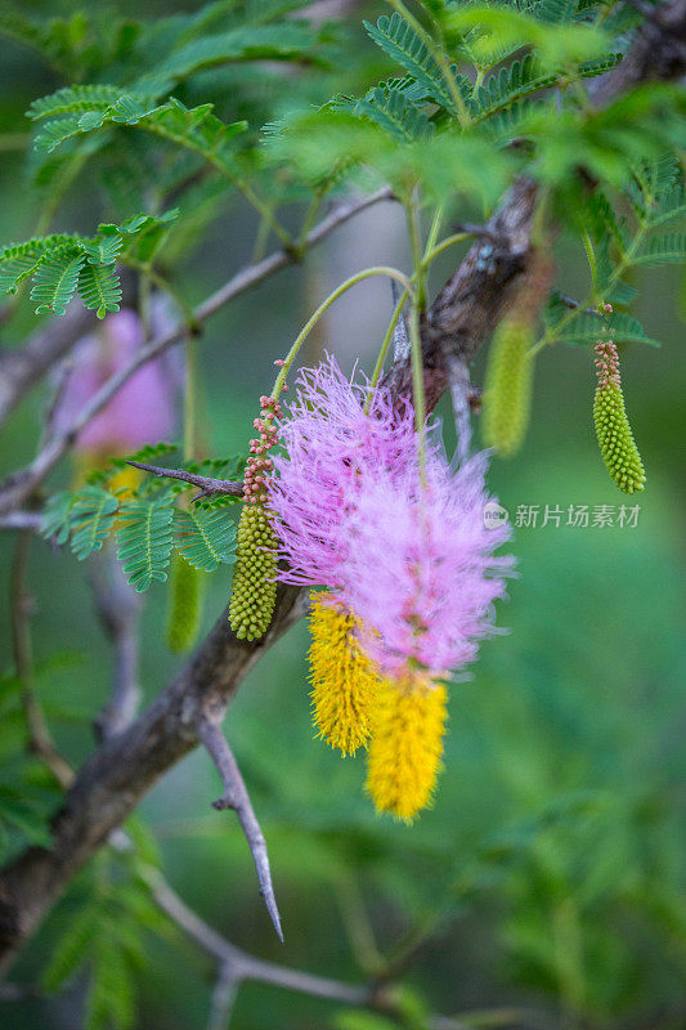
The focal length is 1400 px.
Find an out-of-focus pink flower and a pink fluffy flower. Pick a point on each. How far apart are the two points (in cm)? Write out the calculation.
Out-of-focus pink flower: pixel (424, 567), depth ≈ 17.5 cm
Pink fluffy flower: pixel (331, 468), depth ≈ 18.8 cm
Offset across the image ≈ 1.7 cm
Depth offset = 18.8 - 17.5 = 1.3 cm
Distance = √(offset across the image² + depth offset²) = √(1.7² + 1.3²) = 2.1 cm
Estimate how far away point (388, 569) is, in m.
0.175
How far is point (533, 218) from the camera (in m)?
0.192
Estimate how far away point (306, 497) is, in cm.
18.6
